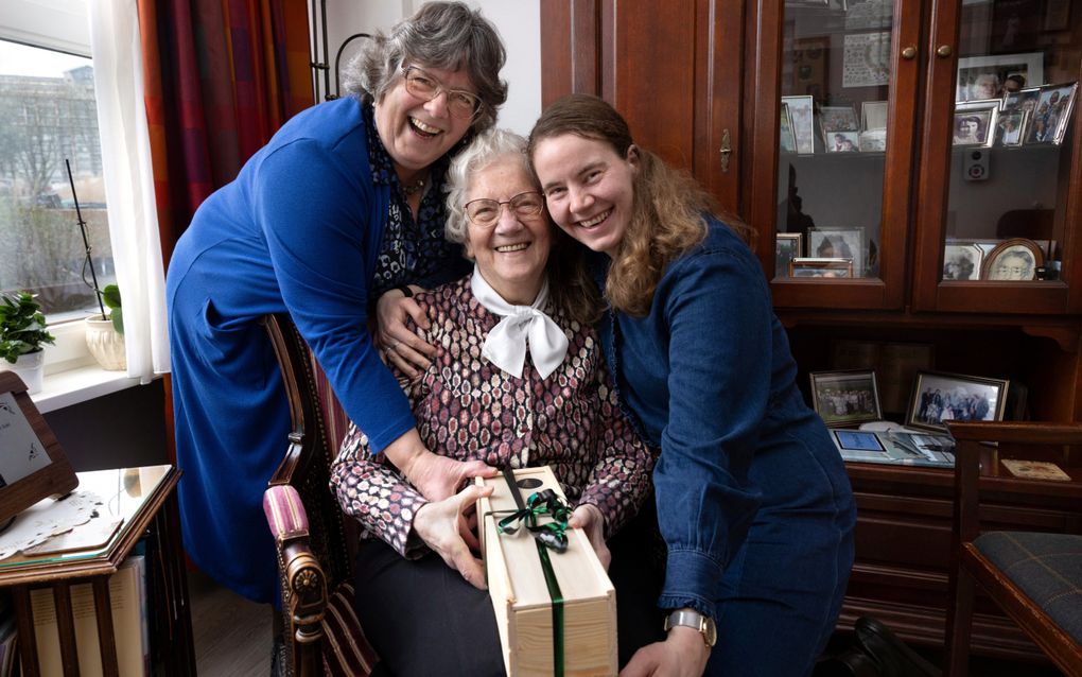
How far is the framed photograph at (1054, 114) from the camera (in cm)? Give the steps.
Endpoints: (1059, 84), (1043, 145)
Physical size ~ 15.7 cm
Size in the image = sqrt((1059 - 1043)**2 + (145 - 84)**2) = 63 px
Focal length ~ 720 px
Distance from the camera = focal length * physical size / size in the image = 720 * 15.7 / 63 = 179.4 cm
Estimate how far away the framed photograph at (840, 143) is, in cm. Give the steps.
Endpoints: (825, 142), (859, 141)
Physical size ~ 9.0 cm
Size in the image = sqrt((859 - 825)**2 + (142 - 141)**2) = 34 px
Distance from the camera = focal length * physical size / size in the image = 720 * 9.0 / 34 = 190.6 cm
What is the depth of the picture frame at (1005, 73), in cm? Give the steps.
Endpoints: (956, 80), (1044, 74)
Physical size ~ 22.1 cm
Size in the image = sqrt((1044 - 956)**2 + (80 - 74)**2) = 88 px
Distance from the camera = focal length * physical size / size in the image = 720 * 22.1 / 88 = 180.8 cm
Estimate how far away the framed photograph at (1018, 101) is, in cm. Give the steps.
Endpoints: (1001, 99), (1038, 99)
Physical size ~ 9.5 cm
Size in the image = 1038 - 1001 = 37 px
Distance from the camera = focal length * physical size / size in the image = 720 * 9.5 / 37 = 184.9 cm
